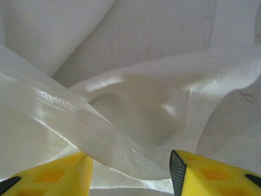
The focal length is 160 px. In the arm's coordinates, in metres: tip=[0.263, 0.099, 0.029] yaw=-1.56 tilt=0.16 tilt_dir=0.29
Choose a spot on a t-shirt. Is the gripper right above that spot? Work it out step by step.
T-shirt: at (134, 102)
Going straight down, the gripper lands at: (131, 151)
Offset right in the picture ≈ 0.002 m
Offset up in the picture ≈ 0.030 m
Picture right, in the arm's axes = (cos(yaw), sin(yaw)) = (cos(-1.56), sin(-1.56)) = (0.011, -1.000)
Picture up, in the arm's axes = (-sin(yaw), cos(yaw)) = (1.000, 0.011)
Move = offset right × picture right + offset up × picture up = 0.002 × (0.011, -1.000) + 0.030 × (1.000, 0.011) = (0.030, -0.002) m
Target = tip + move = (0.263, 0.099) + (0.030, -0.002) = (0.293, 0.097) m
Distance to move = √(0.030² + (-0.002)²) = 0.030 m
Lined up (within 0.02 m)? 0.030 ≥ 0.02, so no
